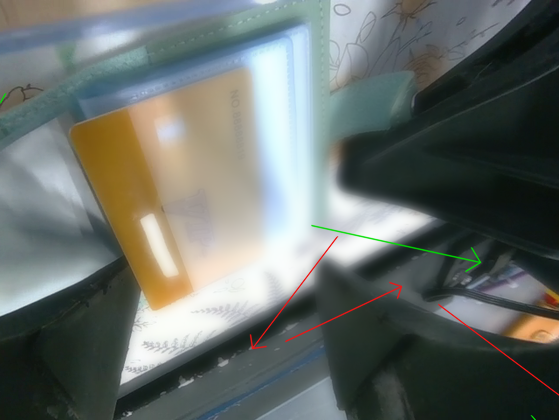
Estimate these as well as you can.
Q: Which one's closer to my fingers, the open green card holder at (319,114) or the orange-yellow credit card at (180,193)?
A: the orange-yellow credit card
